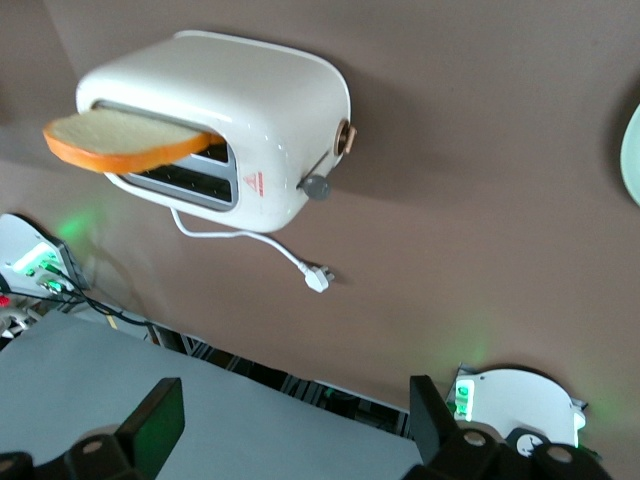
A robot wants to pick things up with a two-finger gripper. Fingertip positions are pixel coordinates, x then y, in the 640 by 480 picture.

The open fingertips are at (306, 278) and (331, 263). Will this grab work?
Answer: Yes

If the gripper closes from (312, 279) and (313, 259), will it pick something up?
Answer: Yes

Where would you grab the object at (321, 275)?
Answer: [[302, 275], [307, 252]]

